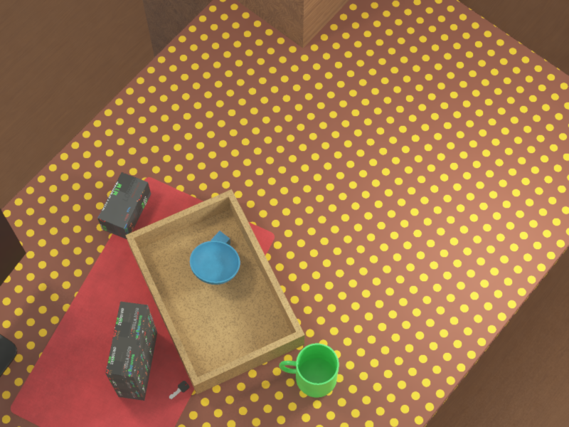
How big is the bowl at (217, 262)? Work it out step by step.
Actual span ≈ 11.0 cm
Endpoints: (190, 262), (239, 262)
Span in pixels = 239 - 190 = 49 px
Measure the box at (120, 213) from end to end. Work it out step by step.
Actual span ≈ 13.6 cm
Endpoints: (111, 232), (137, 179)
Span in pixels = √((137 - 111)² + (232 - 179)²) = 59 px
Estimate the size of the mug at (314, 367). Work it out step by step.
Actual span ≈ 10.5 cm
Endpoints: (297, 384), (333, 351)
Span in pixels = √((333 - 297)² + (384 - 351)²) = 49 px
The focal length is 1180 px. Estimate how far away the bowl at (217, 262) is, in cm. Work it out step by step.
Depth = focal length × actual span / span in pixels = 1180 × 11.0 / 49 = 264.9 cm
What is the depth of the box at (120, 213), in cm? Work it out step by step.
Depth = focal length × actual span / span in pixels = 1180 × 13.6 / 59 = 272.0 cm
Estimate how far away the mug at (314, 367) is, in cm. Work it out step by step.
Depth = focal length × actual span / span in pixels = 1180 × 10.5 / 49 = 252.9 cm
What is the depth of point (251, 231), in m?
2.637
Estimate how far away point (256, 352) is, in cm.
252.9
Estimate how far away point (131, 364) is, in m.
2.395
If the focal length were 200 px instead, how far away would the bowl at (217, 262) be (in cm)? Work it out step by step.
Depth = focal length × actual span / span in pixels = 200 × 11.0 / 49 = 44.9 cm
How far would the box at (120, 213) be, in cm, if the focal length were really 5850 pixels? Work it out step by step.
Depth = focal length × actual span / span in pixels = 5850 × 13.6 / 59 = 1348.5 cm
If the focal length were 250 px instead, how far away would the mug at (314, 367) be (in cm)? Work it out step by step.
Depth = focal length × actual span / span in pixels = 250 × 10.5 / 49 = 53.6 cm
